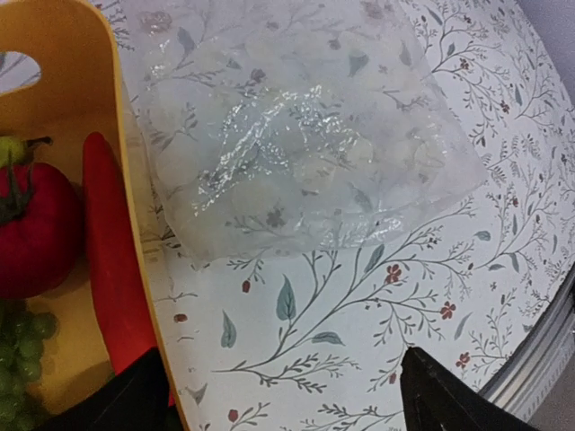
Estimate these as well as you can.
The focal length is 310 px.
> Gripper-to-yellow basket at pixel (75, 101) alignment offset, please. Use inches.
left: 4.8, up: 3.3
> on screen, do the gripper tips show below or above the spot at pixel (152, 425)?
above
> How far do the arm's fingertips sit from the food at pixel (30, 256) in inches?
5.1
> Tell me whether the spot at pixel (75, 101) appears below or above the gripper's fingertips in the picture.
above
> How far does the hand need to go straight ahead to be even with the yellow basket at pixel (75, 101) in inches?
3.6
